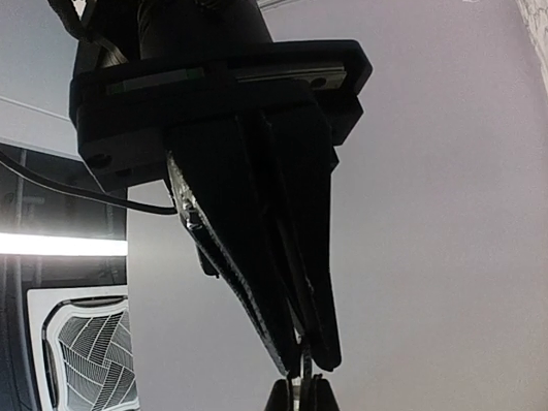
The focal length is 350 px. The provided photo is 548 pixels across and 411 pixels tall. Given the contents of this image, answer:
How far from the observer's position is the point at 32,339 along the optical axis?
4.602ft

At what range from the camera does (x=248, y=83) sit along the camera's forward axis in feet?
0.322

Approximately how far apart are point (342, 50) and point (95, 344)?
208.0cm

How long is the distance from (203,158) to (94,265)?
223.0 centimetres

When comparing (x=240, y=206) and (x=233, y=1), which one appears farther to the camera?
(x=233, y=1)

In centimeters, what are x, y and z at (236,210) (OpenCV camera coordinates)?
(-1.0, 0.1, 9.1)

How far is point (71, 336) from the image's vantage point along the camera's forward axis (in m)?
1.596

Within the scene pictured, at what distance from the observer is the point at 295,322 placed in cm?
10.2

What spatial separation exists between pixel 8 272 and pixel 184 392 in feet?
5.156

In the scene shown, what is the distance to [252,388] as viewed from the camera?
0.639 m

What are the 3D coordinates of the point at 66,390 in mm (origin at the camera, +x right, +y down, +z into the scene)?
(-1136, 977, 1470)

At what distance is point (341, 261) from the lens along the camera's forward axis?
1.938 ft

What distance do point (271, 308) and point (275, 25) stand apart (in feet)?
2.504

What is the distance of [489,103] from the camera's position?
49.1cm

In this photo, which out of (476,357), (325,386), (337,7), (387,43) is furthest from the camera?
(337,7)

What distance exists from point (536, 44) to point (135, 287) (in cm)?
98.4

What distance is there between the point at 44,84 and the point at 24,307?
1287 mm

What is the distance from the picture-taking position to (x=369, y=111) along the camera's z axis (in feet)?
1.950

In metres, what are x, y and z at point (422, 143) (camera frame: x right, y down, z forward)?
(0.249, -0.107, 0.544)

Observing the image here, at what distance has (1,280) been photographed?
1550mm

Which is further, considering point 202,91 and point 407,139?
point 407,139

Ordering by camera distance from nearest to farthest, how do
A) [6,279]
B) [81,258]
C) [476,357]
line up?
[476,357], [6,279], [81,258]

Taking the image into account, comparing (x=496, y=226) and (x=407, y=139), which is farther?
(x=407, y=139)
